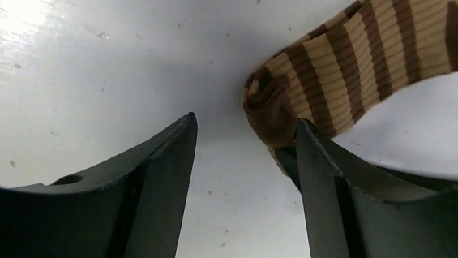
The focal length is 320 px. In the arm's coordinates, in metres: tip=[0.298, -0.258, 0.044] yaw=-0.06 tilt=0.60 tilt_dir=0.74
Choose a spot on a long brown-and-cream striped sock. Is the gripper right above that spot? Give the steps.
Long brown-and-cream striped sock: pixel (411, 31)
Where the gripper would land: (221, 91)
Error right in the picture ≈ 0.125 m
Error up in the picture ≈ 0.024 m
Picture right, in the arm's axes = (cos(yaw), sin(yaw)) = (cos(-0.06), sin(-0.06)) = (0.998, -0.060)
Picture up, in the arm's axes = (-sin(yaw), cos(yaw)) = (0.060, 0.998)
Move = error right × picture right + error up × picture up = 0.125 × (0.998, -0.060) + 0.024 × (0.060, 0.998) = (0.126, 0.016) m
Goal = tip + move = (0.298, -0.258) + (0.126, 0.016) = (0.424, -0.242) m
Length of the move = √(0.126² + 0.016²) = 0.127 m
Lined up (within 0.02 m)? 0.127 ≥ 0.02, so no
